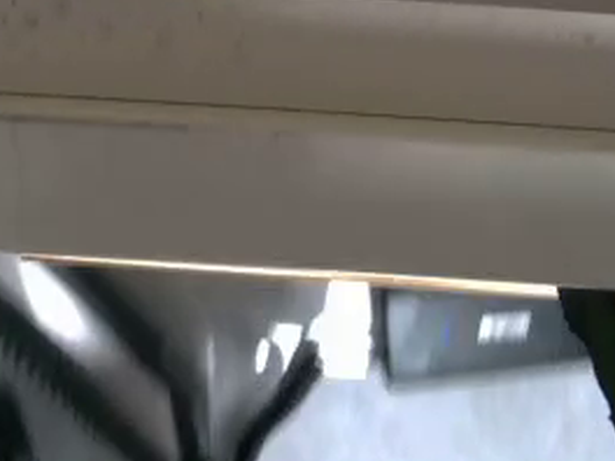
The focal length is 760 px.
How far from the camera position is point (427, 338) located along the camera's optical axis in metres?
0.669

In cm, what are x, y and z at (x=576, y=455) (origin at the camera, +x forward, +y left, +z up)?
(75.5, -25.9, -21.9)

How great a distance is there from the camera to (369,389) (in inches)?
28.21

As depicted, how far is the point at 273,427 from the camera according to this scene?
2.326ft

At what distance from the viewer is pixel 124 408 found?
0.432 meters

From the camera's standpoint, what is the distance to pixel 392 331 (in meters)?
0.661

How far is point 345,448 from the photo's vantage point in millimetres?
733

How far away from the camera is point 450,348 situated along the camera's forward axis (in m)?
0.675

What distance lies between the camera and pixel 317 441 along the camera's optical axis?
72.9 cm

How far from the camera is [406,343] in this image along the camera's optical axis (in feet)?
2.193
